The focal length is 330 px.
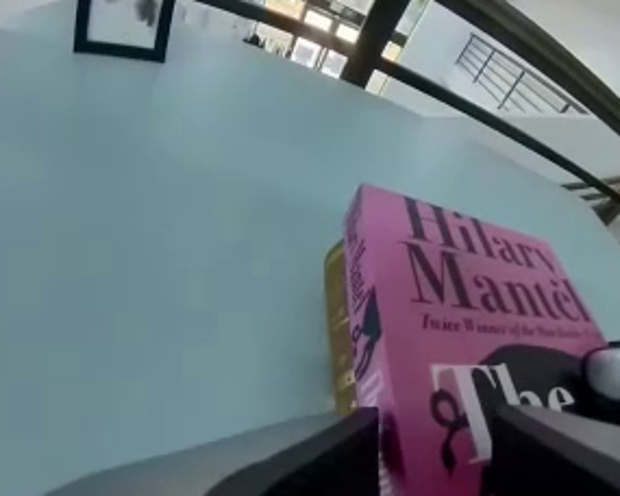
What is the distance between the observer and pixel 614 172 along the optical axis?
2.148 meters

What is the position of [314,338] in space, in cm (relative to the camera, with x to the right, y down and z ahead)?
(0.1, 5.4, 19.9)

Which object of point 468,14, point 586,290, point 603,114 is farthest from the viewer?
point 603,114

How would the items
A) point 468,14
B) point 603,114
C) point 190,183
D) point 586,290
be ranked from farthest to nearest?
1. point 603,114
2. point 468,14
3. point 586,290
4. point 190,183

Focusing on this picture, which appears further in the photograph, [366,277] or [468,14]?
[468,14]

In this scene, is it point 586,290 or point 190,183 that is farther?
point 586,290

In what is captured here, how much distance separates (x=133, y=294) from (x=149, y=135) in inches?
6.26

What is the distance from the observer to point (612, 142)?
6.691ft

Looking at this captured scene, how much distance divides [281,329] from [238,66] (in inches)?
15.45

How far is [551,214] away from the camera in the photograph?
48.7cm

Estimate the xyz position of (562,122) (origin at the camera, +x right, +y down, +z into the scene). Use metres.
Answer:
(1.935, -1.044, 1.973)

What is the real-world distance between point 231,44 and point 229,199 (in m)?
0.372

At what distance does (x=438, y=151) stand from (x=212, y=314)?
0.430 m

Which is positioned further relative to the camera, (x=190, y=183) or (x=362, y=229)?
(x=190, y=183)

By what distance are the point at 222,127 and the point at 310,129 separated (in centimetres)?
10.2

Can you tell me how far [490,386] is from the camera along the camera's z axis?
115mm

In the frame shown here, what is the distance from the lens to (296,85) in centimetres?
45.9

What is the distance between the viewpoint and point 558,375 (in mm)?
124

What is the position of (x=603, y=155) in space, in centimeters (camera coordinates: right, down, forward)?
(257.1, -87.8, 208.4)

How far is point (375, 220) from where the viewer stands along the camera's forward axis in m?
0.163

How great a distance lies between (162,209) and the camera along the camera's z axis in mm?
234

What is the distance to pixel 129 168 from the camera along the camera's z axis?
25.1cm

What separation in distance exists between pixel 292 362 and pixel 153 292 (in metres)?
0.087
